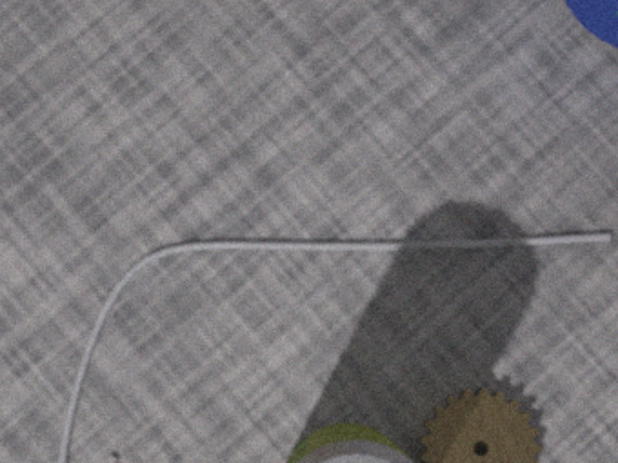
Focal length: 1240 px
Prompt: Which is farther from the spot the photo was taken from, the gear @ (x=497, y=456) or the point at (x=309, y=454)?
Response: gear @ (x=497, y=456)

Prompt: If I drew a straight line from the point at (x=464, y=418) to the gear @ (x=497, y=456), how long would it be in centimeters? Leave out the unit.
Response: 2.0

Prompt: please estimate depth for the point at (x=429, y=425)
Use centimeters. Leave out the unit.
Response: 49.2

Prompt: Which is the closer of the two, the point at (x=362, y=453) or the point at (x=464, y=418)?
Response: point at (x=362, y=453)

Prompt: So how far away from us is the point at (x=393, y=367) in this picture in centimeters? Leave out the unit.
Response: 50.6

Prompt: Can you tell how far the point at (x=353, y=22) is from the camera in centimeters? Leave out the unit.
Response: 52.2

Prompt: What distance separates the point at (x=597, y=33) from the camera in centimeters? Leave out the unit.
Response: 51.1

